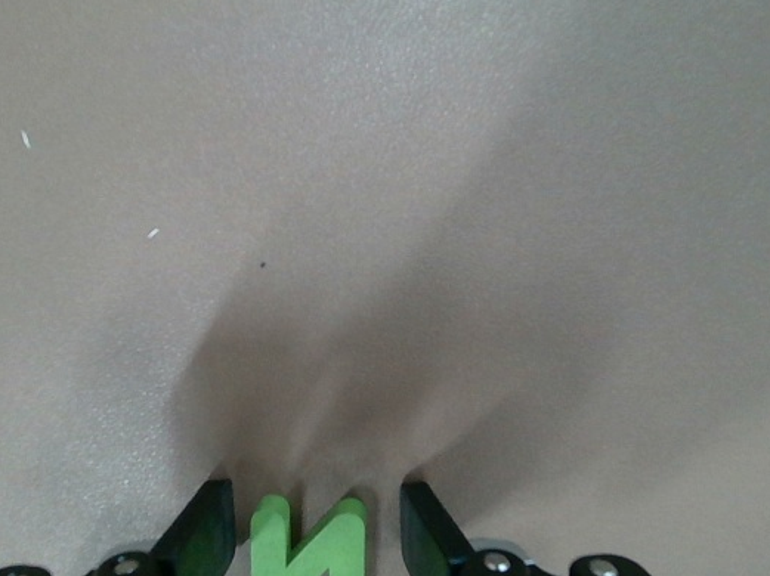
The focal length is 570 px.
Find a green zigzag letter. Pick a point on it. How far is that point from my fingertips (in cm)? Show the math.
Where the fingertips would meet: pixel (317, 505), depth: about 16.4 cm
Green zigzag letter: pixel (284, 572), depth: about 14.8 cm
Forward = object depth - fingertip depth = 14.8 - 16.4 = -1.6 cm
Right of the fingertips: about -0.8 cm
Down from the fingertips: about 1.2 cm
Total distance = sqrt(forward^2 + right^2 + down^2) = sqrt((-1.6)^2 + (-0.8)^2 + 1.2^2) = 2.2 cm
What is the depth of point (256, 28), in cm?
13.3
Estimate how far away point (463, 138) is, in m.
0.135
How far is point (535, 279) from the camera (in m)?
0.140
